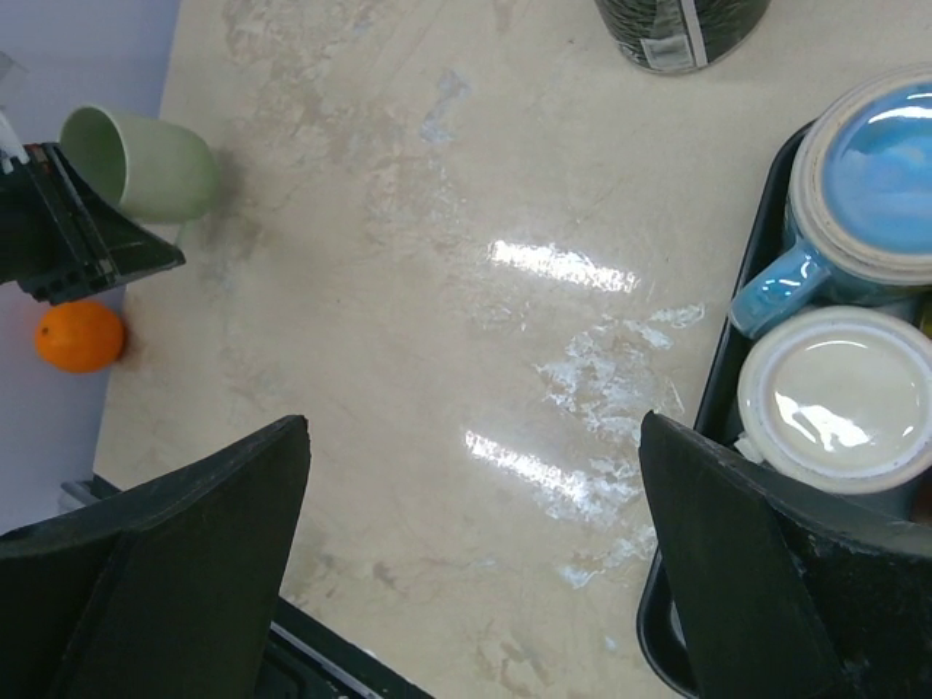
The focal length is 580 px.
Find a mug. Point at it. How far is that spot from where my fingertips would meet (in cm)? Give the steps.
Where the fingertips would meet: pixel (472, 427), depth ≈ 14.9 cm
Mug: pixel (150, 168), depth ≈ 43.3 cm
Forward = object depth - fingertip depth = 43.3 - 14.9 = 28.4 cm
Right of the fingertips ≈ -24.8 cm
Down from the fingertips ≈ -16.3 cm
Distance = √(forward² + right² + down²) = √(28.4² + (-24.8)² + (-16.3)²) = 41.1 cm
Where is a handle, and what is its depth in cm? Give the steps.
Location: (784, 287)
Edge pixels: (736, 328), (821, 255)
Span in the image = √((821 - 736)² + (328 - 255)²) = 112 px
True span ≈ 5.0 cm
Distance = focal length · true span / span in the image = 580 · 5.0 / 112 = 25.9 cm
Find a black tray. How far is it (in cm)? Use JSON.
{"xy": [717, 421], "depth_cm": 33.9}
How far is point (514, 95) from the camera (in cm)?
41.1
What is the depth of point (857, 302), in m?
0.291
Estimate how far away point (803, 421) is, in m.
0.254
